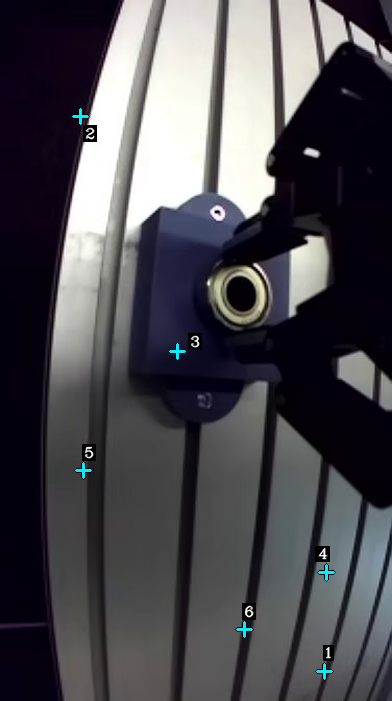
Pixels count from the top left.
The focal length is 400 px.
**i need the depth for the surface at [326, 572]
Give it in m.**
0.255 m

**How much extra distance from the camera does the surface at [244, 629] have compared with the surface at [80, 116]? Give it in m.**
0.038 m

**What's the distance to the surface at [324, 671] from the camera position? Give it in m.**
0.267 m

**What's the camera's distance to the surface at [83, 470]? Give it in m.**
0.176 m

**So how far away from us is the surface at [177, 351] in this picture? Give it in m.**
0.171 m

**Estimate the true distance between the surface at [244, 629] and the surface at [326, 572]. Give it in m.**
0.074 m

